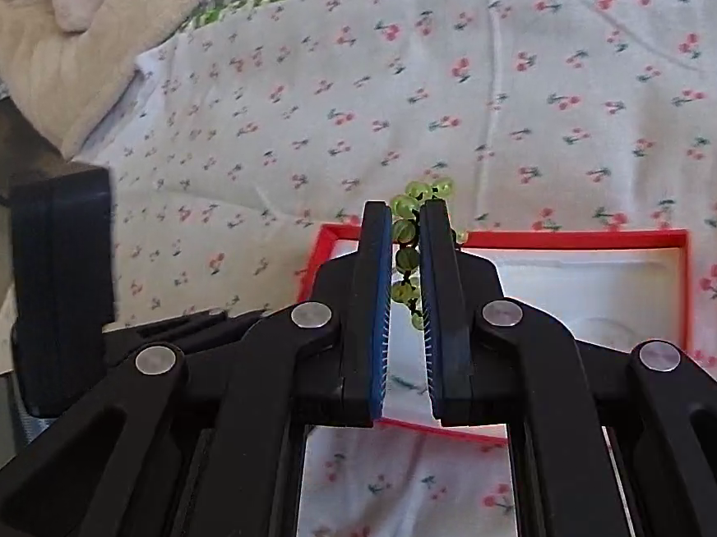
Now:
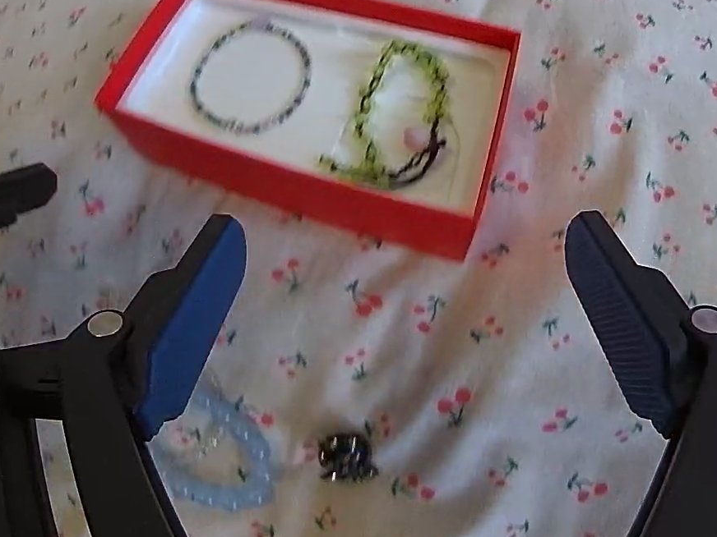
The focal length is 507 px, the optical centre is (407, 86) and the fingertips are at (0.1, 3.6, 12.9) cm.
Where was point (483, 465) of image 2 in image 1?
out of view
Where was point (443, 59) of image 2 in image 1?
[616, 273]
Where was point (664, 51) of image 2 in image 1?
out of view
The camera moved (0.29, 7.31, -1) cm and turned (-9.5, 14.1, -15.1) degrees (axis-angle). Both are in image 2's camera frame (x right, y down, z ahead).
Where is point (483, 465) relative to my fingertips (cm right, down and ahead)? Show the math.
Match in image 1: out of view, so can't triangulate
Depth by eye ≈ 15.9 cm
Right of the camera ≈ 3.1 cm
Down from the camera ≈ 15.2 cm
From the fingertips = (right, down, depth) − fingertips = (3.1, 15.2, 15.9) − (0.1, 3.6, 12.9) = (3.0, 11.6, 3.0) cm
Between the fingers? no
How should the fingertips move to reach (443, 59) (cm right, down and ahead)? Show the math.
Match in image 1: (616, 273)
Lens distortion: too large to triangulate
Depth by eye ≈ 23.1 cm
Right of the camera = (x − centre x) × depth ÷ focal length = (443 − 407) × 23.1 ÷ 507 = 1.6 cm
Down from the camera = (y − centre y) × depth ÷ focal length = (59 − 86) × 23.1 ÷ 507 = -1.2 cm
From the fingertips = (right, down, depth) − fingertips = (1.6, -1.2, 23.1) − (0.1, 3.6, 12.9) = (1.5, -4.8, 10.2) cm
Between the fingers? no
